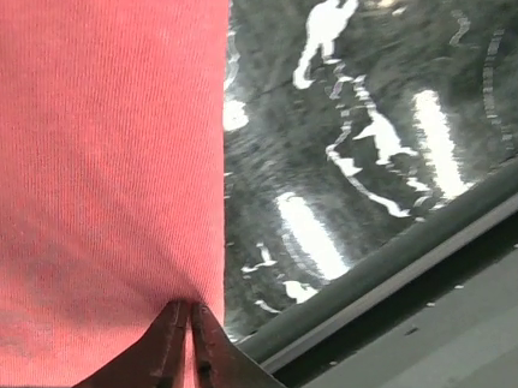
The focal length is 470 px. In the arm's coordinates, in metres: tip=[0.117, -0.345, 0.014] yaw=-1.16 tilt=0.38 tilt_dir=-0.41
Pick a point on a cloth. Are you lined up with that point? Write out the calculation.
Cloth: pixel (15, 186)
Where the gripper would land: (182, 307)
Gap right in the picture ≈ -0.042 m
Gap up in the picture ≈ 0.048 m
Picture right, in the arm's axes = (cos(yaw), sin(yaw)) = (cos(-1.16), sin(-1.16)) = (0.399, -0.917)
Picture up, in the arm's axes = (-sin(yaw), cos(yaw)) = (0.917, 0.399)
Move = gap right × picture right + gap up × picture up = -0.042 × (0.399, -0.917) + 0.048 × (0.917, 0.399) = (0.027, 0.058) m
Goal = tip + move = (0.117, -0.345) + (0.027, 0.058) = (0.144, -0.287) m
Length of the move = √(0.027² + 0.058²) = 0.064 m
Lined up (within 0.02 m)? 0.064 ≥ 0.02, so no
